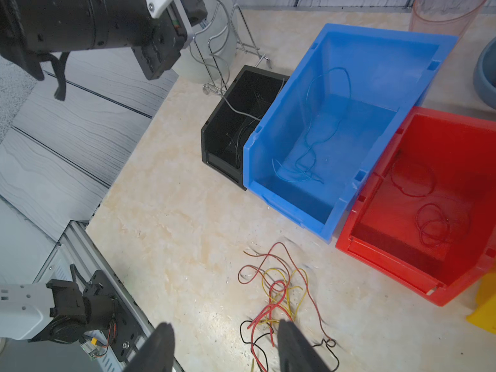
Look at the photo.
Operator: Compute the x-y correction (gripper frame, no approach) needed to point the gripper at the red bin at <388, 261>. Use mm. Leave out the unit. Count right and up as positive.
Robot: (193, -84)
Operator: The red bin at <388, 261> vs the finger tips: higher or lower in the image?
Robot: higher
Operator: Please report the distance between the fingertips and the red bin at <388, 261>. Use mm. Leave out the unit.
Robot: 253
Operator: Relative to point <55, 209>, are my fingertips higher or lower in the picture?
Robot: lower
